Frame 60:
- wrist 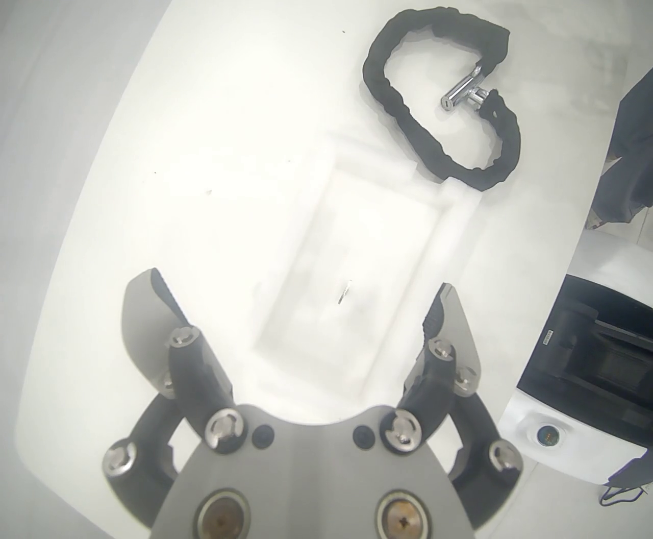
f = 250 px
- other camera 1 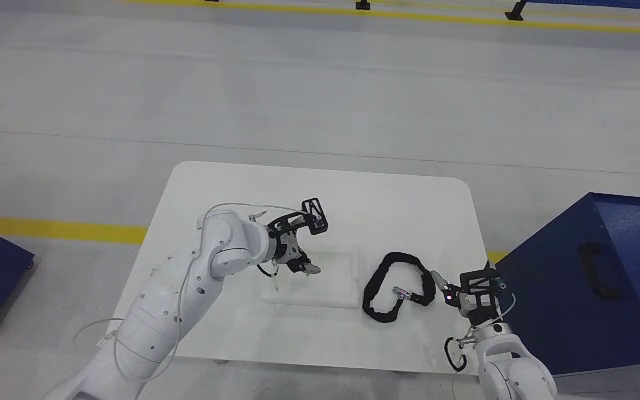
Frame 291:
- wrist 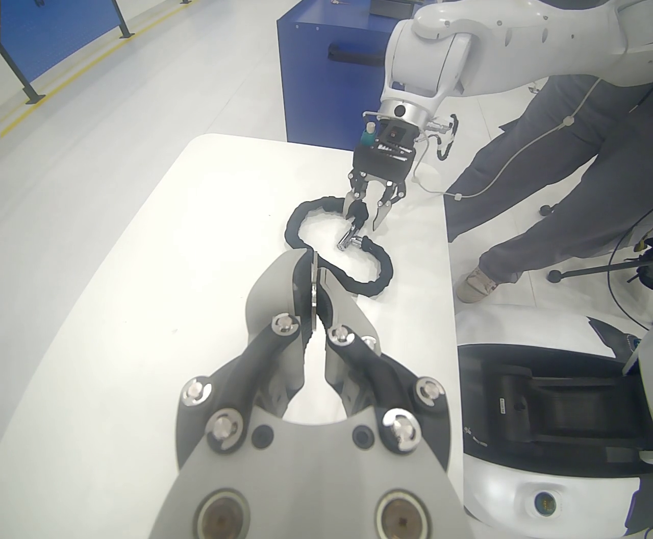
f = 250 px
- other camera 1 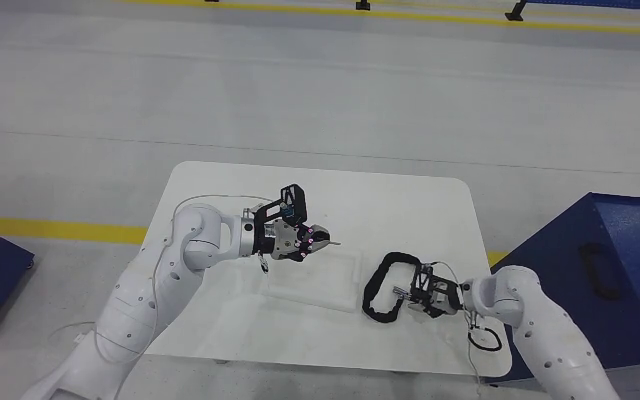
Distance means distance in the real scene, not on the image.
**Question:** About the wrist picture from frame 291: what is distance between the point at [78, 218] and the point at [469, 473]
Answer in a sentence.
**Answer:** A straight line from the point at [78, 218] to the point at [469, 473] would be 1.967 meters long.

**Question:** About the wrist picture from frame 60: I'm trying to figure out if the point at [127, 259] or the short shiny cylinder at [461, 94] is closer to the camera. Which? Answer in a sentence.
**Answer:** Of the point at [127, 259] and the short shiny cylinder at [461, 94], the one in front from the camera's view is the short shiny cylinder at [461, 94].

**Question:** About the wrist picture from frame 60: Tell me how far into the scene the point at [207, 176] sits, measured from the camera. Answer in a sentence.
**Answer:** Looking through the camera, the point at [207, 176] is about 0.299 meters away.

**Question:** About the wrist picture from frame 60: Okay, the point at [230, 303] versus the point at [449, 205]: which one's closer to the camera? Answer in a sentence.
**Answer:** Of the point at [230, 303] and the point at [449, 205], the shallower in depth is the point at [449, 205].

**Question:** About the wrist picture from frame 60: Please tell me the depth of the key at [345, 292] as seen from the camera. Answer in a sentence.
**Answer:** The camera sees the key at [345, 292] at a depth of 0.269 meters.

